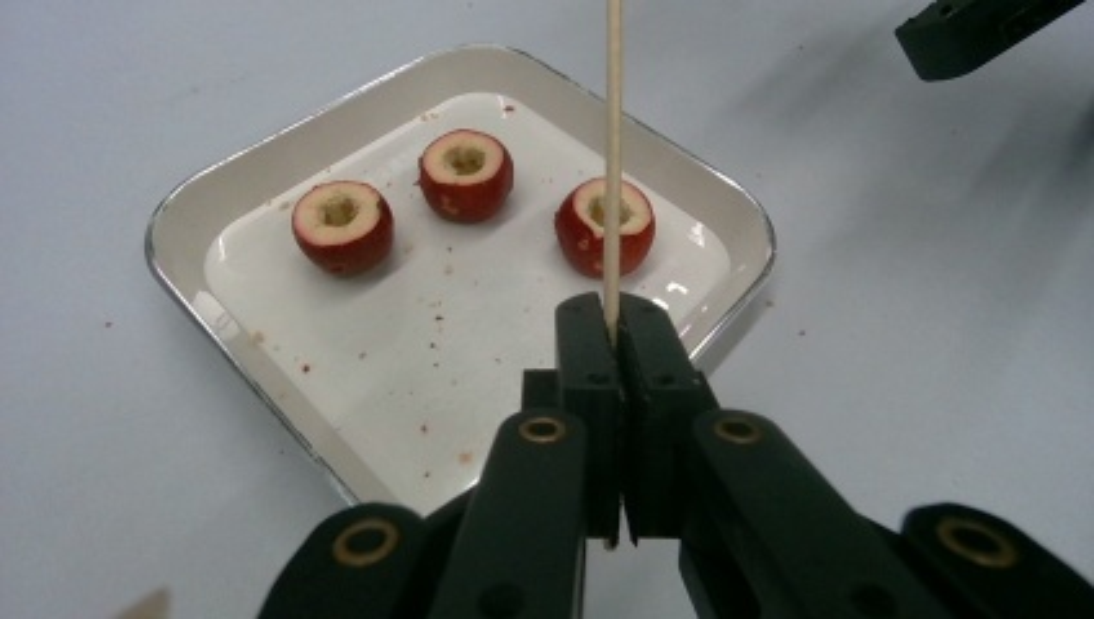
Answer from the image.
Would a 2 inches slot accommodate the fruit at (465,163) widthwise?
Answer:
Yes.
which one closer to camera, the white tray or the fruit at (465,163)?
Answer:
The white tray.
